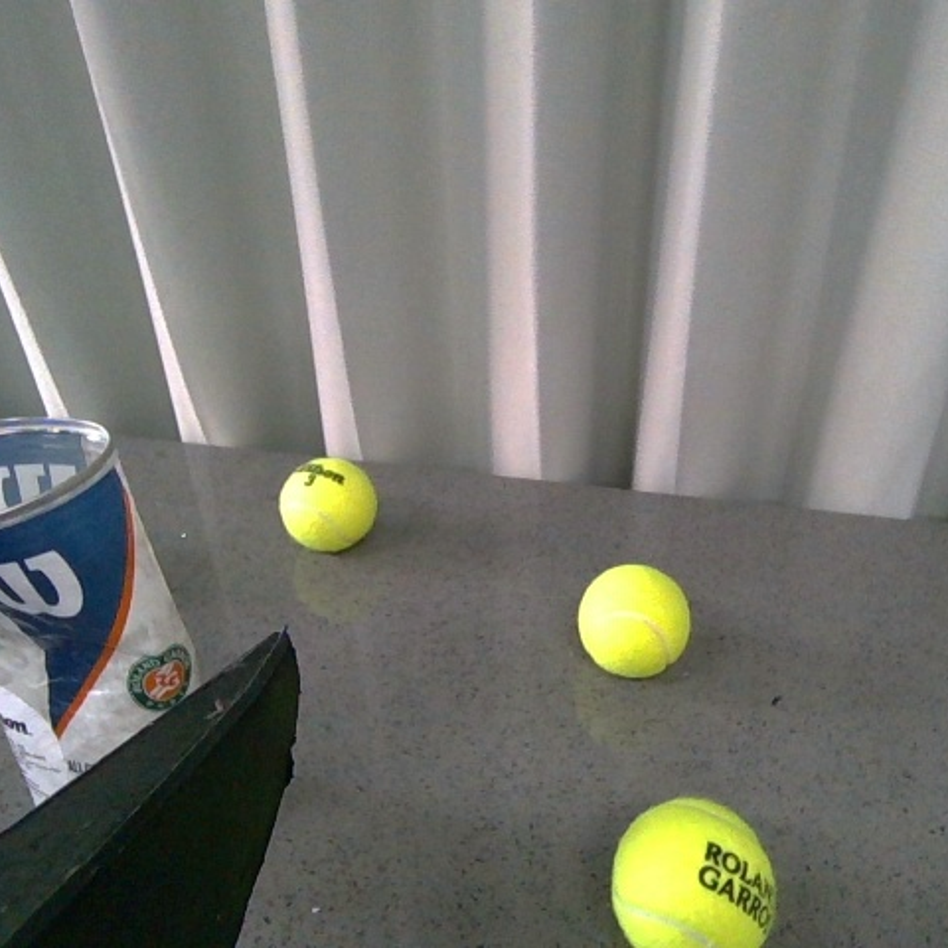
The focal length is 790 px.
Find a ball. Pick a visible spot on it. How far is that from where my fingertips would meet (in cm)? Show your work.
Where the fingertips would meet: at (611, 660), depth ≈ 10.0 cm
Ball: at (692, 879), depth ≈ 29.8 cm
Forward = object depth - fingertip depth = 29.8 - 10.0 = 19.8 cm
Right of the fingertips ≈ 4.7 cm
Down from the fingertips ≈ 12.9 cm
Straight-line distance = √(forward² + right² + down²) = √(19.8² + 4.7² + 12.9²) = 24.1 cm
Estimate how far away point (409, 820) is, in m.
0.396
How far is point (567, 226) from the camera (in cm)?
58.0
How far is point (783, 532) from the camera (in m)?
0.634
